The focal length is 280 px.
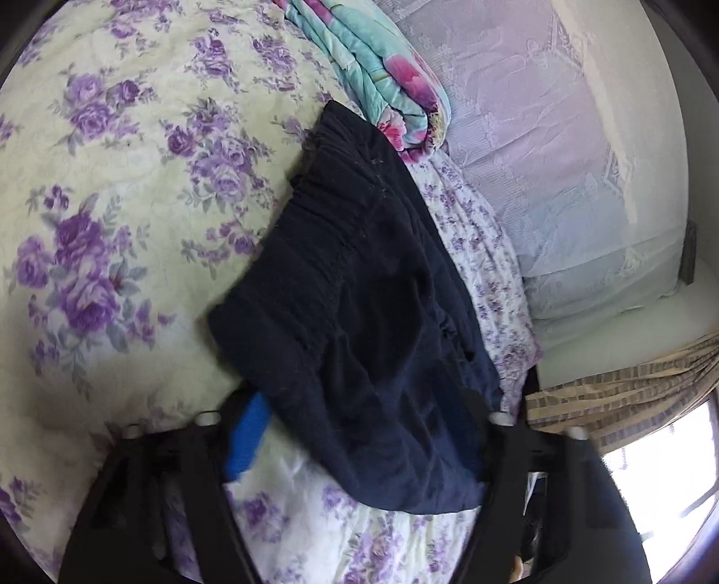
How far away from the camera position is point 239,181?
0.419ft

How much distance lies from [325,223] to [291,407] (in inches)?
3.78

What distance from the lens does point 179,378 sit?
7.9 cm

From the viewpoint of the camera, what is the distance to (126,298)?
0.069m

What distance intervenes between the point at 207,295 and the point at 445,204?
64.9 centimetres

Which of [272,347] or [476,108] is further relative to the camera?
[476,108]

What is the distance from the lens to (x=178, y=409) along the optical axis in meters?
0.074

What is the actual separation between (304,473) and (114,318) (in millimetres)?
99

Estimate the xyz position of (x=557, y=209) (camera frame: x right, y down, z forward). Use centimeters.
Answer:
(63.6, -27.8, 67.2)

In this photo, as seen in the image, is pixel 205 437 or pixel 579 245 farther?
pixel 579 245

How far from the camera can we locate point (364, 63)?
0.285 m

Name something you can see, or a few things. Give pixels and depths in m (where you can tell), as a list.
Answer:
- lilac lace pillow (561, 180)
- floral bedspread (112, 180)
- folded turquoise blanket (386, 77): 0.298 m
- curtain (629, 395)

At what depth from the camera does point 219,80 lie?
12.2 cm

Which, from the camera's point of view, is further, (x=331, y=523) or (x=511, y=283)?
(x=511, y=283)

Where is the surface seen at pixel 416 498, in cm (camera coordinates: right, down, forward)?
(4.0, 12.7, 14.0)

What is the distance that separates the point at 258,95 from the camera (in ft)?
0.503

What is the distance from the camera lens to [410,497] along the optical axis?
137mm

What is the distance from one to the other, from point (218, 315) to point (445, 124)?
42.0cm
